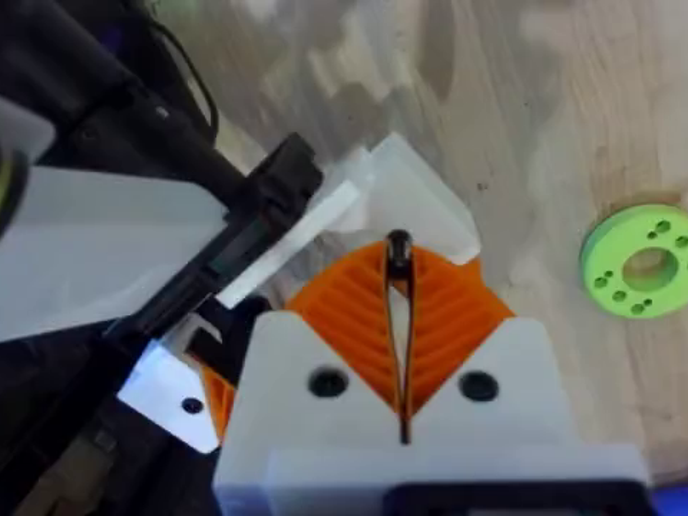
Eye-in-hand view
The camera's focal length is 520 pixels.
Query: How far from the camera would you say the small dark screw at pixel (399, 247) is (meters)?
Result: 0.195 meters
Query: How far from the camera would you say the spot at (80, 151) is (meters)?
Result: 0.192 meters
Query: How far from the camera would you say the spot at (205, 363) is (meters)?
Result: 0.249 meters
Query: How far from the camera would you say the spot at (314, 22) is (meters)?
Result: 0.334 meters
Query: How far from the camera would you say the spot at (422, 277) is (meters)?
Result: 0.176 meters
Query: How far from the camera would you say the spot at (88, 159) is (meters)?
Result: 0.193 meters
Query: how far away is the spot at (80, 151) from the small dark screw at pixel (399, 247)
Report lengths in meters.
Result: 0.117 meters
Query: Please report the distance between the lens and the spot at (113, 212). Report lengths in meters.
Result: 0.152 meters
